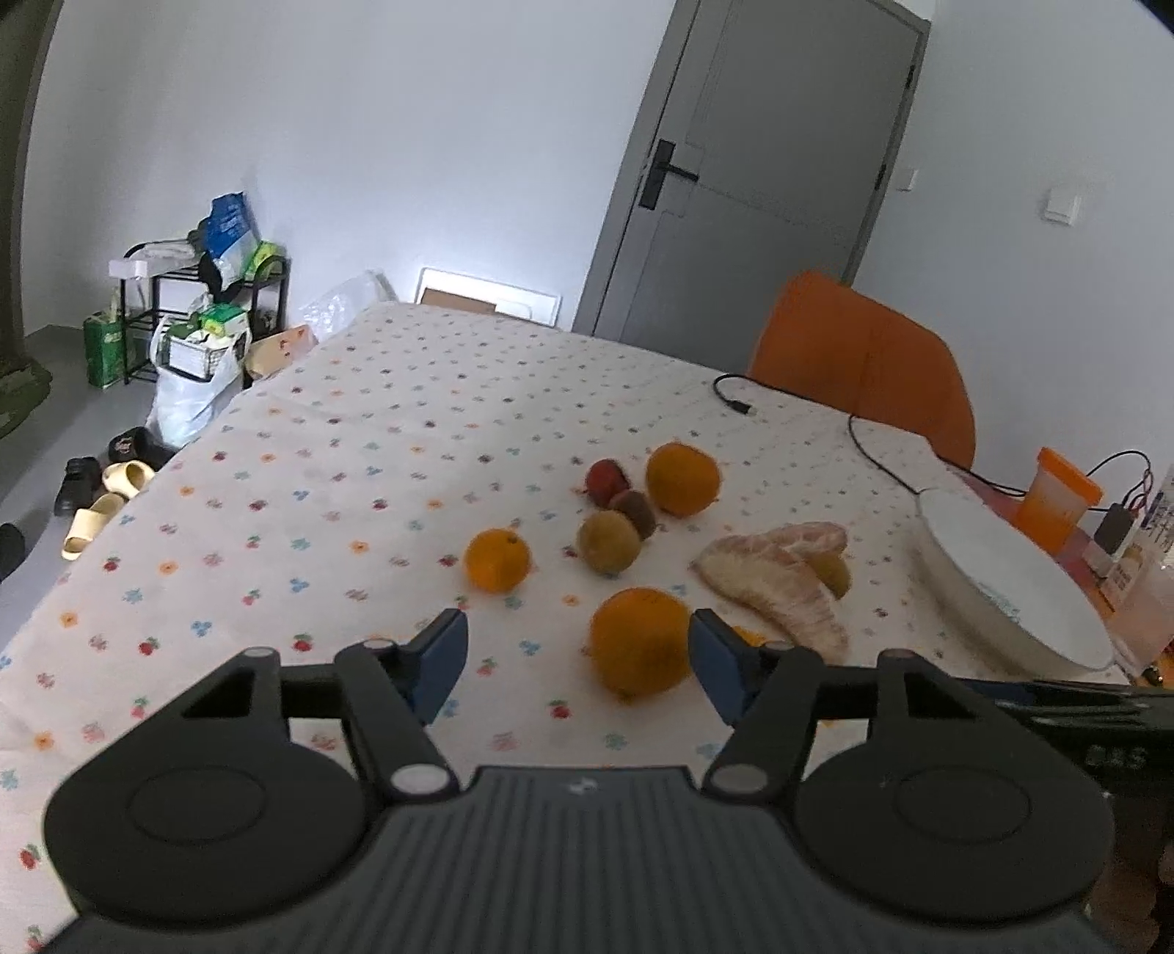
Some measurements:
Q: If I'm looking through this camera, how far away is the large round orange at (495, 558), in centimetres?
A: 20.2 centimetres
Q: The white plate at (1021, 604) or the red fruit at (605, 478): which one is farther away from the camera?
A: the white plate
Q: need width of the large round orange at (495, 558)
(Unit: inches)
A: 1.0 inches
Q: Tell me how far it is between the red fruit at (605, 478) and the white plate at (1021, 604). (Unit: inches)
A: 13.8 inches
